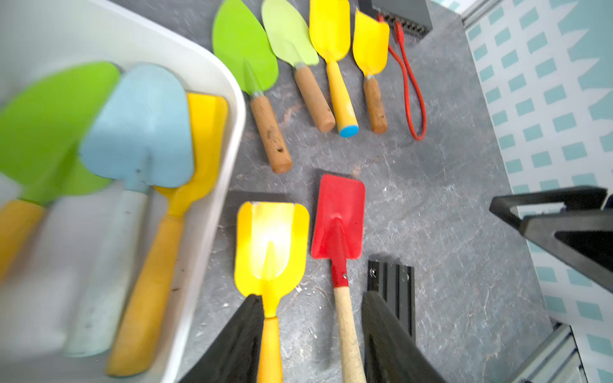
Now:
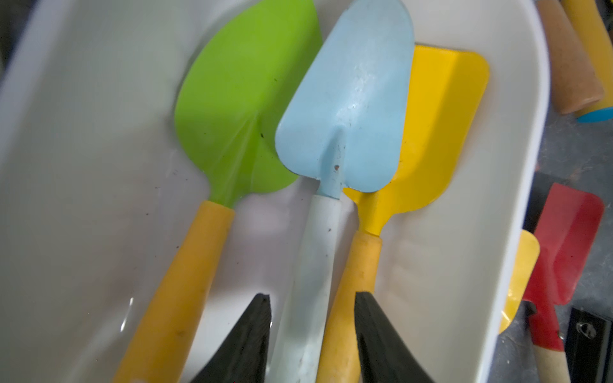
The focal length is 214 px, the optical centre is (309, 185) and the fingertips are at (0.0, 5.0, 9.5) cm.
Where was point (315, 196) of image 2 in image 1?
[121, 191]
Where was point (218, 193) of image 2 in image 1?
[27, 195]
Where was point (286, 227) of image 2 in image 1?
[102, 219]
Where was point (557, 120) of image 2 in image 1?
[337, 137]
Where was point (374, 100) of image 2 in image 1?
[164, 127]
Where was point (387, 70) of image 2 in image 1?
[166, 108]
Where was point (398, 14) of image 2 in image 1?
[166, 73]
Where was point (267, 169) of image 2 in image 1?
[80, 176]
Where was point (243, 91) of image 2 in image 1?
[55, 124]
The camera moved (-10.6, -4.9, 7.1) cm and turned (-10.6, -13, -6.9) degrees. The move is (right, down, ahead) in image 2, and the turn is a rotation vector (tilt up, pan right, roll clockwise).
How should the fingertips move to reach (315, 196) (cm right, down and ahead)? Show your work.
Match in image 1: (121, 191)
Lens distortion: small
Without the rotation = (121, 191) rotated by (10.6, 13, 6.9) degrees = (194, 136)
Parallax in x = 194 − 315 = -121 px
Pixels from centre = 194 − 309 = -115 px
Depth = (focal length × move right − pixels from centre × move ahead) ÷ parallax = (214 × (-10.6) − (-115) × 7.1) ÷ (-121) = (-2268.4 − (-816.5)) ÷ (-121) = -1451.9 ÷ (-121) = 12.0 cm
Right of the camera = (x − centre x) × depth ÷ focal length = (315 − 309) × 12.0 ÷ 214 = 0.3 cm
Down from the camera = (y − centre y) × depth ÷ focal length = (196 − 185) × 12.0 ÷ 214 = 0.6 cm
From the fingertips = (right, down, depth) − fingertips = (0.3, 0.6, 12.0) − (0.0, 5.0, 9.5) = (0.3, -4.4, 2.5) cm
If I closed now, would that point be between the fingertips? no
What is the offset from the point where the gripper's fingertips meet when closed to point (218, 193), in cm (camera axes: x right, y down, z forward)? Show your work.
Match in image 1: (27, 195)
Lens distortion: small
Without the rotation = (27, 195) rotated by (10.6, 13, 6.9) degrees = (130, 132)
Parallax in x = 130 − 218 = -88 px
Pixels from centre = 130 − 309 = -179 px
Depth = (focal length × move right − pixels from centre × move ahead) ÷ parallax = (214 × (-10.6) − (-179) × 7.1) ÷ (-88) = (-2268.4 − (-1270.9)) ÷ (-88) = -997.5 ÷ (-88) = 11.3 cm
Right of the camera = (x − centre x) × depth ÷ focal length = (218 − 309) × 11.3 ÷ 214 = -4.8 cm
Down from the camera = (y − centre y) × depth ÷ focal length = (193 − 185) × 11.3 ÷ 214 = 0.4 cm
From the fingertips = (right, down, depth) − fingertips = (-4.8, 0.4, 11.3) − (0.0, 5.0, 9.5) = (-4.8, -4.6, 1.8) cm
If I closed now, would that point be between the fingertips? no
